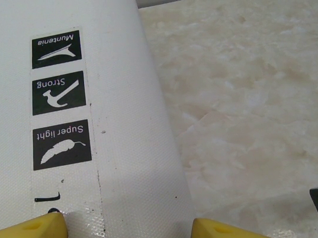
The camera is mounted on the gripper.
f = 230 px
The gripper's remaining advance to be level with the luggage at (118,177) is 2.7 centimetres.
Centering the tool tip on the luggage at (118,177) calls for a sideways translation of 0.5 centimetres to the left.
